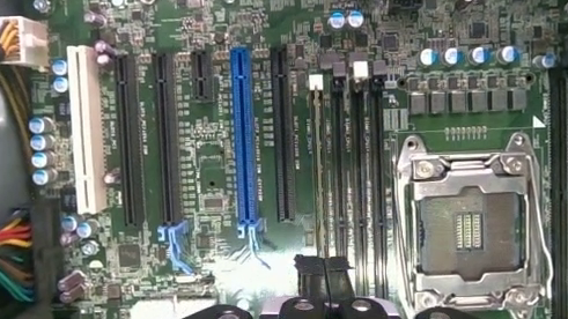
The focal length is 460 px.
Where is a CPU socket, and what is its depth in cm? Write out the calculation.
Location: (473, 253)
Opposite edges: (397, 231), (541, 227)
Span in the image = sqrt((541 - 397)^2 + (231 - 227)^2) = 144 px
Actual span ≈ 7.7 cm
Distance = focal length * actual span / span in the image = 460 * 7.7 / 144 = 24.6 cm
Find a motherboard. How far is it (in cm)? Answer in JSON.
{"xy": [427, 130], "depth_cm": 24.0}
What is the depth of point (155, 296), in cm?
24.8
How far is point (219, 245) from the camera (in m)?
0.25
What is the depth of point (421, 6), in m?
0.23
